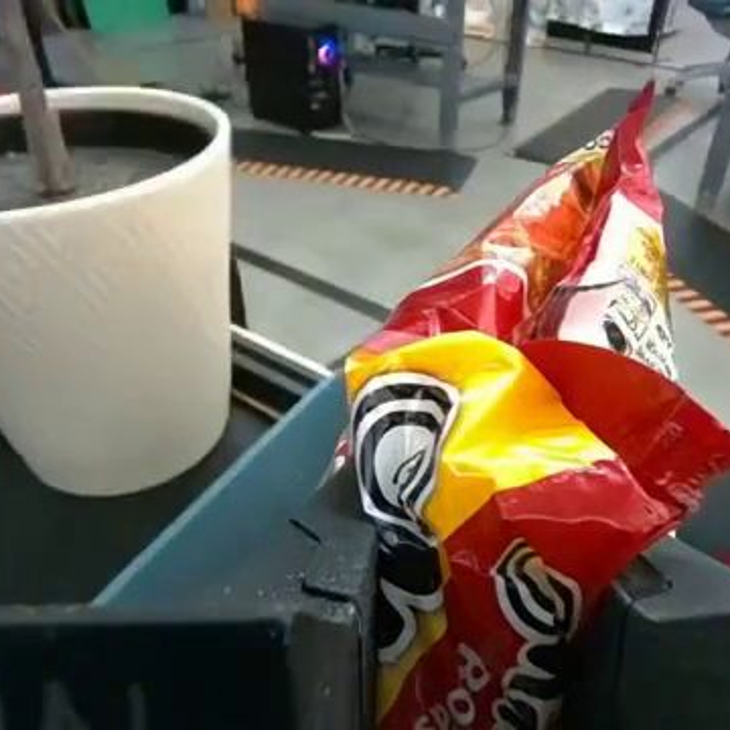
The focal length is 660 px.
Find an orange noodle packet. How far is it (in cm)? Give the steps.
Pixel: (536, 453)
Opposite edges: (349, 440), (685, 396)
Span in the image = √((685 - 349)² + (440 - 396)²) = 339 px
True span ≈ 4.0 cm
Distance from the camera = focal length · true span / span in the image = 660 · 4.0 / 339 = 7.8 cm
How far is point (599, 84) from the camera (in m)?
3.841
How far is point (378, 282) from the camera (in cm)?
205.0
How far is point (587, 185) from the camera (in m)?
0.110
